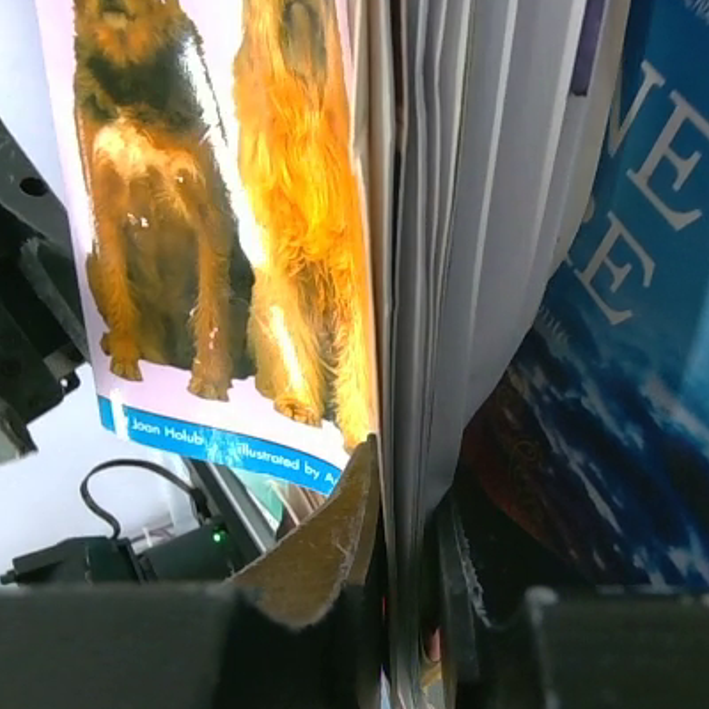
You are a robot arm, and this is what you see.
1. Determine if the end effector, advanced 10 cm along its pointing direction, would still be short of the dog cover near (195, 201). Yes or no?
No.
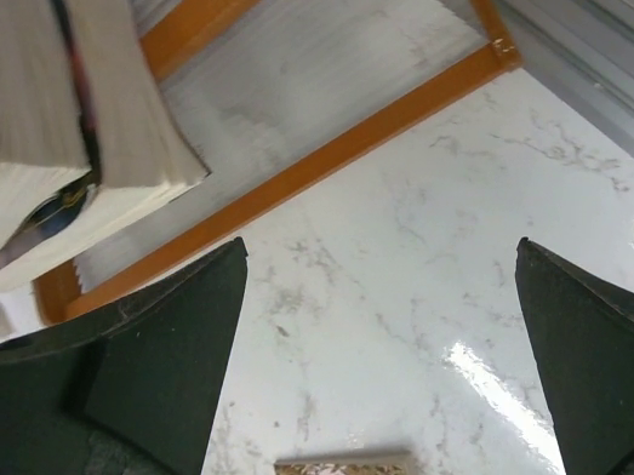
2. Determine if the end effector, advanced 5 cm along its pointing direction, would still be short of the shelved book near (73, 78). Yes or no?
Yes.
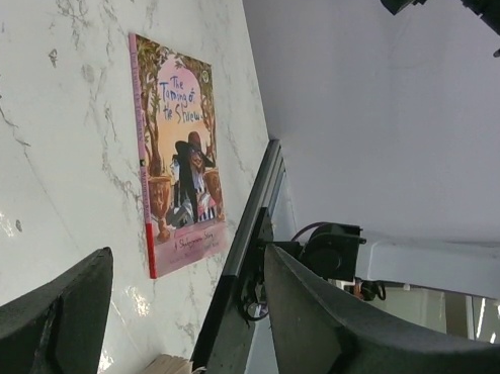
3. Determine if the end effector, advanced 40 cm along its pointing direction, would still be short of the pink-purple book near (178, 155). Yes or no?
No.
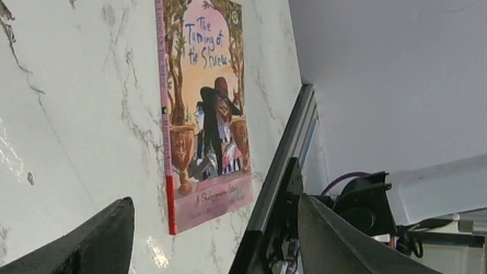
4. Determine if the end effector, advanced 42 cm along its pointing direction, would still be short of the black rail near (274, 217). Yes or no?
No.
